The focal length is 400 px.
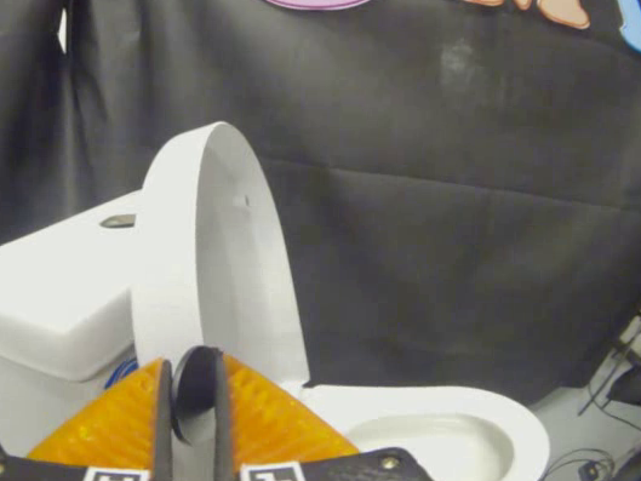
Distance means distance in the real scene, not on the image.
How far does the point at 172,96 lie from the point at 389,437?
0.742 metres

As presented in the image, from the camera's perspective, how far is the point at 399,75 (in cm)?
65.6

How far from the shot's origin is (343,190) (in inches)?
28.45

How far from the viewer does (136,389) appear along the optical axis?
108 mm

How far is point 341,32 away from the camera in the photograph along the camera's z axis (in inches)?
24.92

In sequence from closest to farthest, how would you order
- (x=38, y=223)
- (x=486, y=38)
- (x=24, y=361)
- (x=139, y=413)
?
(x=139, y=413) → (x=24, y=361) → (x=38, y=223) → (x=486, y=38)

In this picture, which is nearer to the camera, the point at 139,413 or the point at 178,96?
the point at 139,413

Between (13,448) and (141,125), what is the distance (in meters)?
0.593

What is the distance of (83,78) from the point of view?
51.8cm

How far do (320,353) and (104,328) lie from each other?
72.2 cm

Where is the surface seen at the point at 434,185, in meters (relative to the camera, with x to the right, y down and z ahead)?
(0.216, -0.109, 0.716)

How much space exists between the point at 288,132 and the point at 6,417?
64.8cm

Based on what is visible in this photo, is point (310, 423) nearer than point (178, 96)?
Yes

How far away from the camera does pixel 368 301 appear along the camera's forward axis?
787 mm

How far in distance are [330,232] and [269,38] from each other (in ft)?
1.400

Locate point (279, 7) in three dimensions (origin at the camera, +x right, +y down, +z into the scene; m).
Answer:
(-0.043, -0.488, 0.618)

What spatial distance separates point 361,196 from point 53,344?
2.079 feet

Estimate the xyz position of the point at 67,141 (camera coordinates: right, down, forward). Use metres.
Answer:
(-0.378, -0.175, 0.497)

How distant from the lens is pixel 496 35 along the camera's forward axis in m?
0.619

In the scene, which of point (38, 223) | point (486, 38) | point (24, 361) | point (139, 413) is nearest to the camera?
point (139, 413)

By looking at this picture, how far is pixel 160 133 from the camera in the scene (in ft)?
2.152

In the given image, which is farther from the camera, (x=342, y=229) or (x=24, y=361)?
(x=342, y=229)

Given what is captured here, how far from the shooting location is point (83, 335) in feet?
0.472
